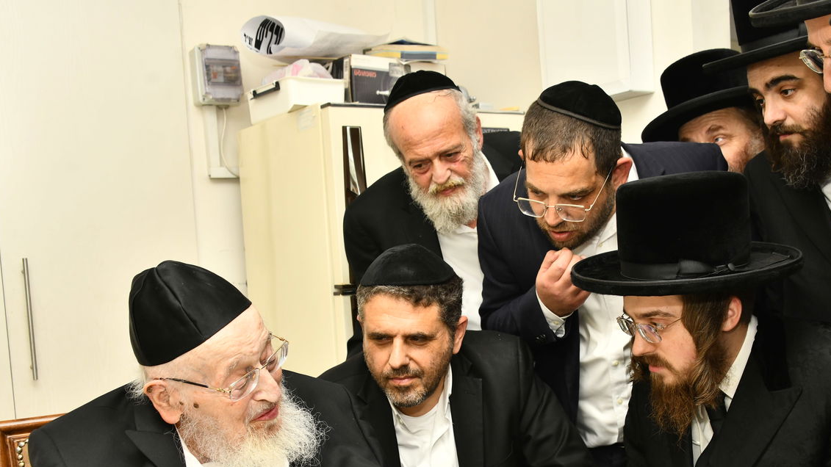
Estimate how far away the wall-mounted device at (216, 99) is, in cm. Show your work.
Edge pixels: (215, 44), (222, 178)
Actual size ≈ 39.5 cm
Apparent size = √((222 − 215)² + (178 − 44)²) = 134 px
Focal length ≈ 1000 px
Distance = focal length × actual size / apparent size = 1000 × 39.5 / 134 = 294.8 cm
